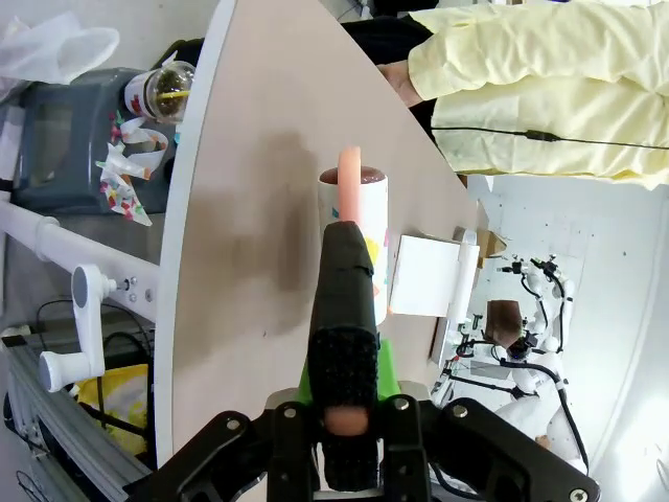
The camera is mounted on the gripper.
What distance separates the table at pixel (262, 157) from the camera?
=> 20.3 cm.
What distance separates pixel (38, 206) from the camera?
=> 57.5 cm.
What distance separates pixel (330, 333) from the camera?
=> 9.8 cm.
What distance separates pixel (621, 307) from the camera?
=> 330.0 cm.
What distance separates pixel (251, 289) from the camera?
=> 22.0 cm.
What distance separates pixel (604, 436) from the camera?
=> 330.3 cm.
